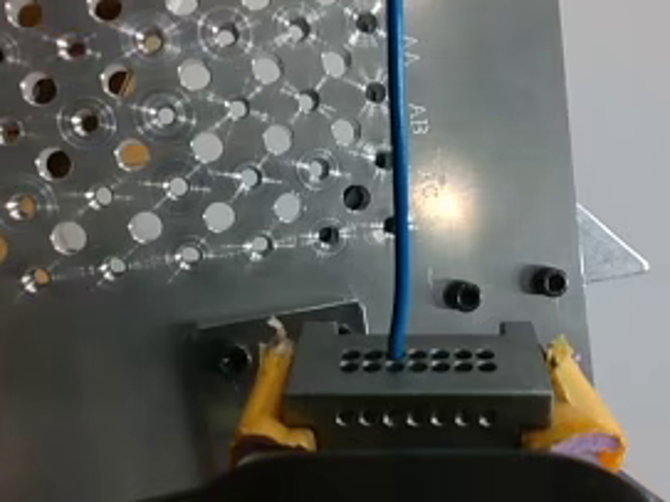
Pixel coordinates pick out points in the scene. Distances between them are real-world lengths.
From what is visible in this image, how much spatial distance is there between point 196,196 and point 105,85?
0.124 feet

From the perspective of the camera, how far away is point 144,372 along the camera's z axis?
21.9 cm

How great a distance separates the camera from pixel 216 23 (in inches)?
8.39

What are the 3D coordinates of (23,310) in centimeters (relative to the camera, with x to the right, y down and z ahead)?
(-8.4, 1.6, 21.2)

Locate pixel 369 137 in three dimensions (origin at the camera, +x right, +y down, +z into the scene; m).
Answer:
(0.010, -0.034, 0.223)

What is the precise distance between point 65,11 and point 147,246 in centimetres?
6.5

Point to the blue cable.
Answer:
(399,132)

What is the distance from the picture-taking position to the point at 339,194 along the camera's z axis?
0.732ft

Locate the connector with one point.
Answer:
[416,382]

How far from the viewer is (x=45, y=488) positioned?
8.56 inches

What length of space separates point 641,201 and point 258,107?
14.2cm

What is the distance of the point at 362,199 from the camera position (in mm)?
224

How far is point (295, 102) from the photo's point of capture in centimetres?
21.8

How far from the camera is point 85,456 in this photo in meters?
0.218

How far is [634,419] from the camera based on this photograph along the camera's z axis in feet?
0.933

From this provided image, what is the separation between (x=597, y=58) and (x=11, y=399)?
211mm
